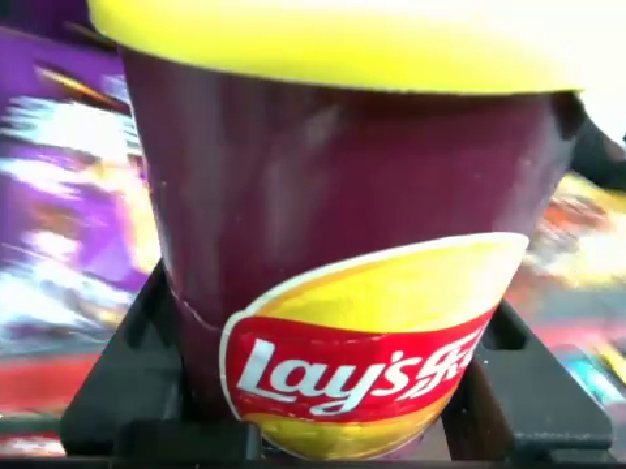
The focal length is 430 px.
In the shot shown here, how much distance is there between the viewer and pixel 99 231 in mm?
291

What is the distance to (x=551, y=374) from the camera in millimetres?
81

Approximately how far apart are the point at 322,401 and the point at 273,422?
0.011 meters

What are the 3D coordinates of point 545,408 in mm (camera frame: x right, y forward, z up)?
(39, 74, -29)

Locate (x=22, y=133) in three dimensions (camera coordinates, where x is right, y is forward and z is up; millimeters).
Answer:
(-190, 268, 66)

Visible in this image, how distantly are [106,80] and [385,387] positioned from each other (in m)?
0.308

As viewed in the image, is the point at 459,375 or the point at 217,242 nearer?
the point at 217,242

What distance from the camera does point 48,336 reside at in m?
0.294

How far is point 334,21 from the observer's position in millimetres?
38

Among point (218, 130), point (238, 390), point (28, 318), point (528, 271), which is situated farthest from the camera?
point (528, 271)

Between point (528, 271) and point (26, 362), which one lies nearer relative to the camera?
point (26, 362)

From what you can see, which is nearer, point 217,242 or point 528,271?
point 217,242

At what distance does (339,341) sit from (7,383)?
1.092 ft

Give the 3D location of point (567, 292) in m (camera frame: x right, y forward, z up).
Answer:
(0.374, 0.655, -0.086)

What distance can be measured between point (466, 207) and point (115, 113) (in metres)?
0.302

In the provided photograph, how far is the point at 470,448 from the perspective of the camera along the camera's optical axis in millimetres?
84

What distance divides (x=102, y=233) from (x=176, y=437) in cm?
26.0

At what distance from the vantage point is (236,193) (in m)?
0.051

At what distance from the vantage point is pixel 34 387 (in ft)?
0.985

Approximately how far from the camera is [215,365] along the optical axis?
0.070 meters

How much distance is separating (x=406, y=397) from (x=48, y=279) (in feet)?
0.926

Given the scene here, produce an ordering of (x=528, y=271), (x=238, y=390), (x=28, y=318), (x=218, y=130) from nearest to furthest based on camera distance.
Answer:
(x=218, y=130) < (x=238, y=390) < (x=28, y=318) < (x=528, y=271)

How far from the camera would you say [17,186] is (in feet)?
0.880
